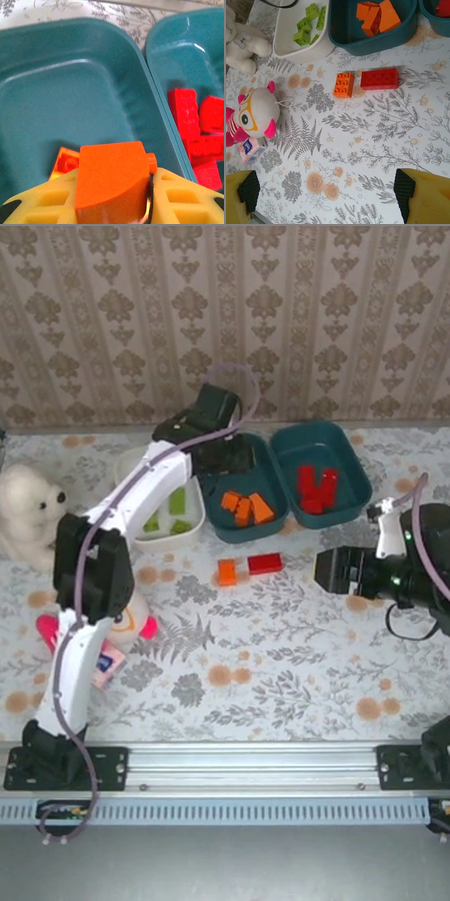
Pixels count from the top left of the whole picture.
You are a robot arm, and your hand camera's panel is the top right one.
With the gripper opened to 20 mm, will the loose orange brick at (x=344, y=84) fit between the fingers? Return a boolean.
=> False
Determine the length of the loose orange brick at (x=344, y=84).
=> 53 mm
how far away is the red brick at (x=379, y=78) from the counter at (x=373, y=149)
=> 126 mm
